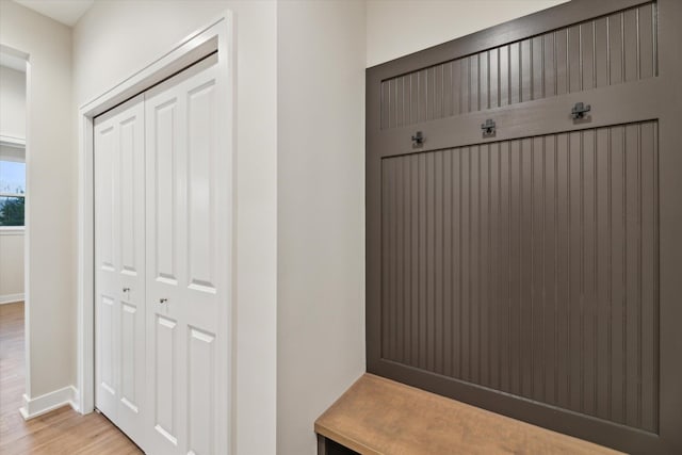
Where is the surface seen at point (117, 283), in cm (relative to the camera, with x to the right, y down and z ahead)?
(-140, 35, 188)

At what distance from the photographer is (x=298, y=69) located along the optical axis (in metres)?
1.09

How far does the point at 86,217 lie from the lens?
2.06 metres

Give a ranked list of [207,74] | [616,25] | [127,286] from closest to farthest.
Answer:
[616,25], [207,74], [127,286]

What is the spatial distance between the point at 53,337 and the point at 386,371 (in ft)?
7.85

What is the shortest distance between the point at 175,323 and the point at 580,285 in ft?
5.71

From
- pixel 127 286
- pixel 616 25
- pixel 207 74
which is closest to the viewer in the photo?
pixel 616 25

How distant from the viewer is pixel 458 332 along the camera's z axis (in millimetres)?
1270

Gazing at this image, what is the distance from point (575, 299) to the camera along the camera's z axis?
1.05 m

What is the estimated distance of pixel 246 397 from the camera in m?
1.11

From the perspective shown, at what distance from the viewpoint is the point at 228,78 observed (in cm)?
112

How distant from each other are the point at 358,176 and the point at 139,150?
1261mm

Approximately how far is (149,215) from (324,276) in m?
1.07

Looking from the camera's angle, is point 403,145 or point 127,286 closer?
point 403,145

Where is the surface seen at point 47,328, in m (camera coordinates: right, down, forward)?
(-2.09, 0.72, 2.12)

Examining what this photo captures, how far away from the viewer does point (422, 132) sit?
1337 mm

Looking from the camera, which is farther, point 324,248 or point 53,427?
point 53,427

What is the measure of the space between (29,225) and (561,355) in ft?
10.2

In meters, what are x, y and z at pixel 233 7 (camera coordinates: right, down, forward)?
(-0.41, -0.84, 1.14)

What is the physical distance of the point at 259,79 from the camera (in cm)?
106

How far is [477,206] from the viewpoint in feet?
4.02

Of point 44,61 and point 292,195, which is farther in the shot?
point 44,61

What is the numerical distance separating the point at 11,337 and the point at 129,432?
282cm
